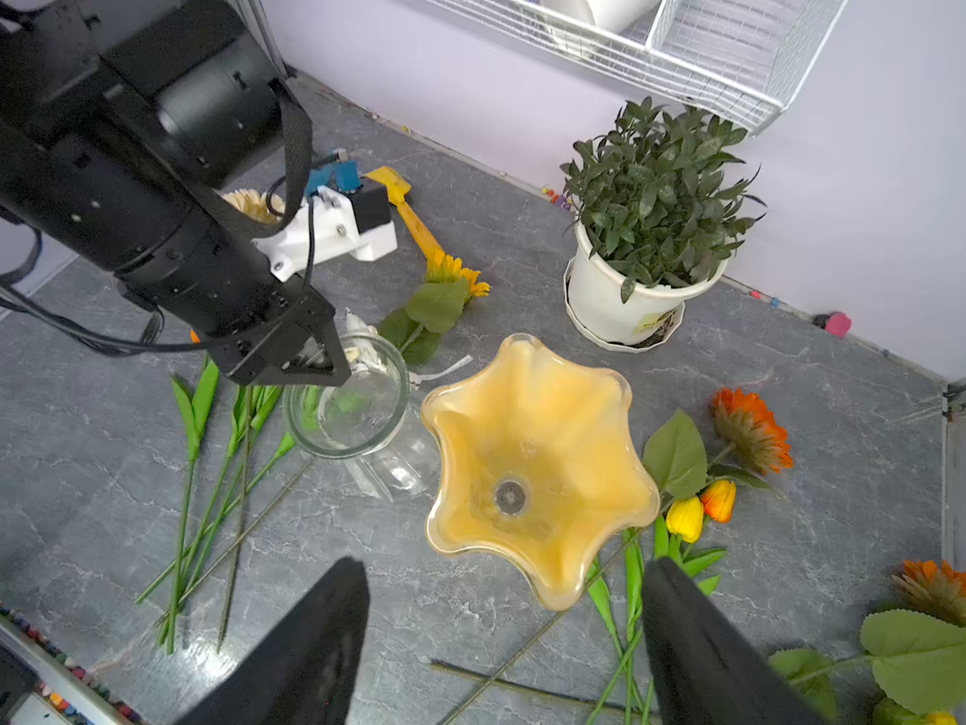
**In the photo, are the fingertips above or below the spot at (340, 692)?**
above

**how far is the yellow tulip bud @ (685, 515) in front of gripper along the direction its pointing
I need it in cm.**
25.2 centimetres

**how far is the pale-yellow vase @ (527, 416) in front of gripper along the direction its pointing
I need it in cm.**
19.6 centimetres

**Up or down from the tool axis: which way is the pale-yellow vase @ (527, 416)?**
down

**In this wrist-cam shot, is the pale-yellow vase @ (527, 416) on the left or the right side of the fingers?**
right

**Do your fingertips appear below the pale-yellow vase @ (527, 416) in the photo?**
yes

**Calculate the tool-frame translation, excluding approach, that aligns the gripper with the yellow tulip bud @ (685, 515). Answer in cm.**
19.2 centimetres right; 24.7 centimetres down

